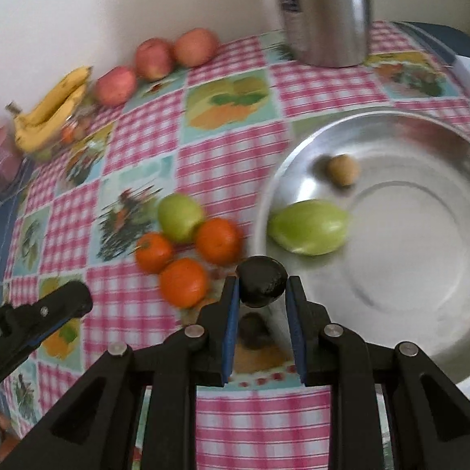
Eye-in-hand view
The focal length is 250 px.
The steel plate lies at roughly 16.2 cm from the camera.
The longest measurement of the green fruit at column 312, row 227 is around 5.5 cm.
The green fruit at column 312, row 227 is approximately 3.7 cm in width.
